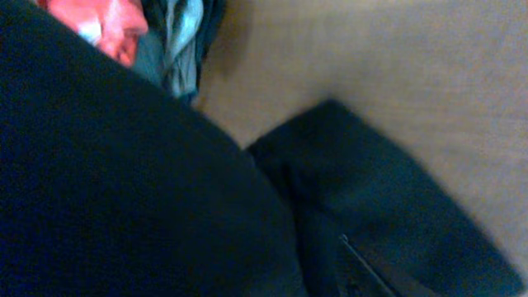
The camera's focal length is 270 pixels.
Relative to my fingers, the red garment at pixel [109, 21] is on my left.
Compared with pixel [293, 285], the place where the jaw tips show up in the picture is higher.
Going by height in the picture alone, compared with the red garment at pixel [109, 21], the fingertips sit lower.
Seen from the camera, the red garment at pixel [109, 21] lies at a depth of 267 mm.
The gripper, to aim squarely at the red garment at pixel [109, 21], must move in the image up.
